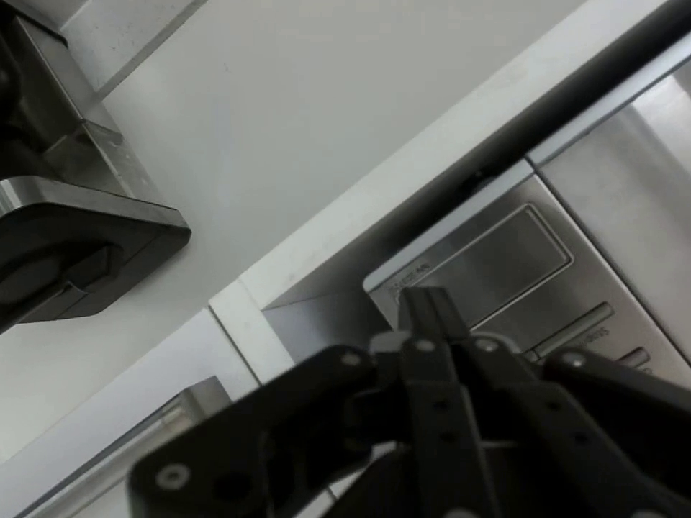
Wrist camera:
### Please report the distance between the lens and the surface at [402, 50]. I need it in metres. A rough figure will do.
approximately 0.59 metres

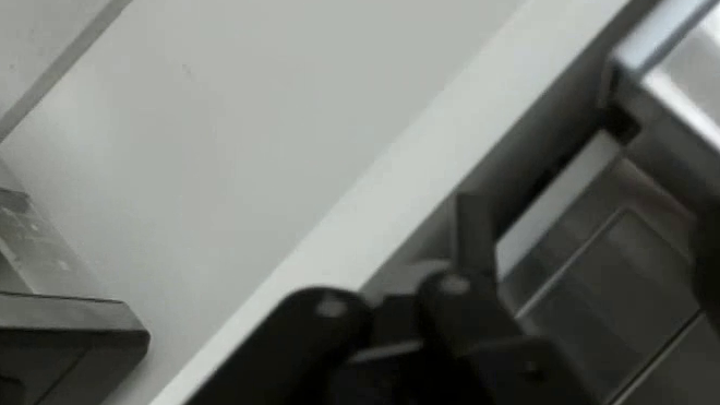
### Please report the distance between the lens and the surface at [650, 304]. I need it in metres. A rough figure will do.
approximately 0.18 metres

